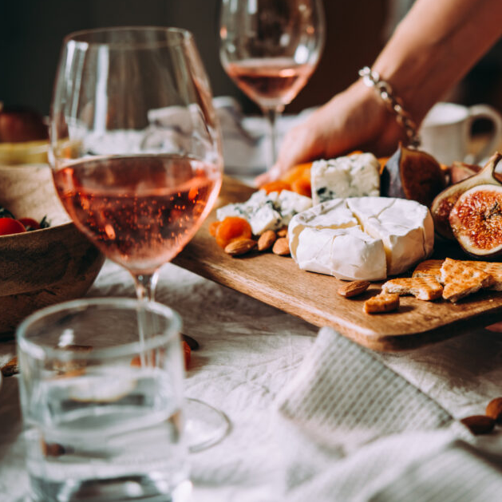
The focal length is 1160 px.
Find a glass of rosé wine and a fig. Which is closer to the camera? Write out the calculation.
Glass of rosé wine: pixel (136, 158), depth ~ 58.6 cm
Fig: pixel (464, 187), depth ~ 76.3 cm
Compare the depths: 58.6 < 76.3
Answer: glass of rosé wine
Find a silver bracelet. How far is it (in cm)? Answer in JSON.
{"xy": [392, 103], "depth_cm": 95.4}
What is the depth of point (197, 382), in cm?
62.6
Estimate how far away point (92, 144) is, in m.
0.577
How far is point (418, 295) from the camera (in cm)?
66.6
